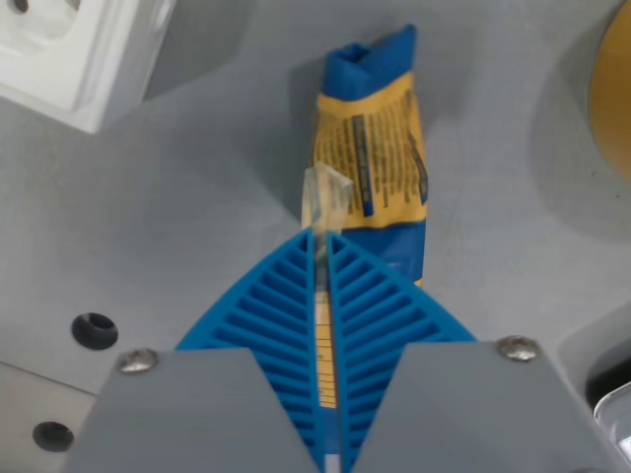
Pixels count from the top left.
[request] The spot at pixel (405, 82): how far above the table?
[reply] Its height is 18 mm.
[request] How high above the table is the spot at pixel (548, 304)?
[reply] Its height is 0 mm.
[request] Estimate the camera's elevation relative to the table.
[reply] The camera is at 197 mm.
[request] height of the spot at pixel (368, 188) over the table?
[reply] Its height is 31 mm.
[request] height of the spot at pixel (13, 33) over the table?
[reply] Its height is 40 mm.
